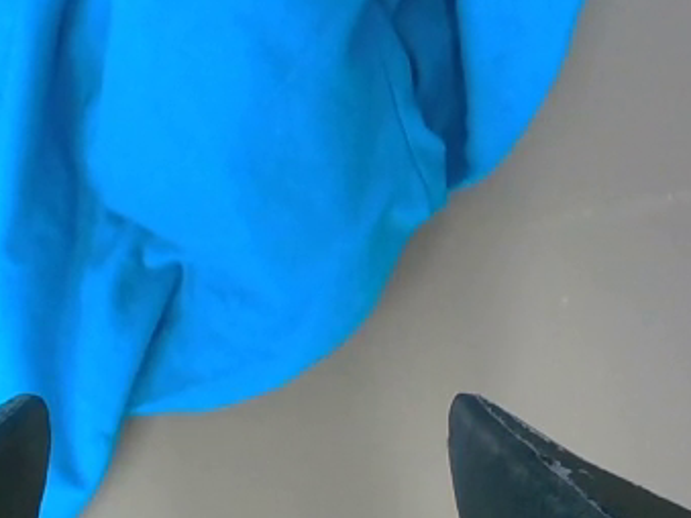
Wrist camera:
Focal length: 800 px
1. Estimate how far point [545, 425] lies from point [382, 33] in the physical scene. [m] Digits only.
0.129
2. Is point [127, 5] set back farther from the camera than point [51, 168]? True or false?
False
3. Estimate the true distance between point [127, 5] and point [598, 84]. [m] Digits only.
0.130
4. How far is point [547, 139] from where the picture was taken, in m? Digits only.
0.236
